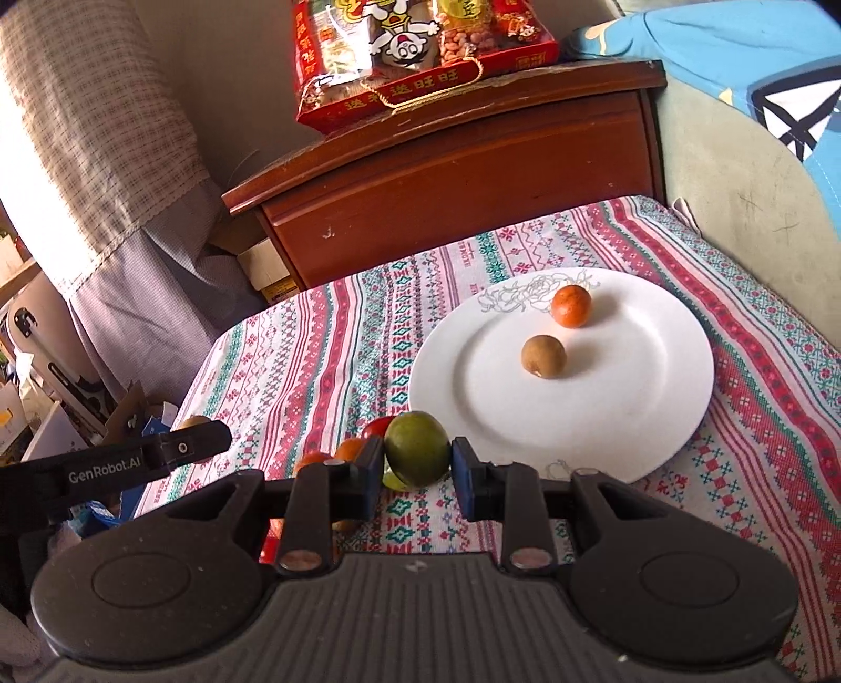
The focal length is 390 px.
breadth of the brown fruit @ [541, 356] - 2.9 cm.
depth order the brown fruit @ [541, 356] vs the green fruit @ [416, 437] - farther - The brown fruit.
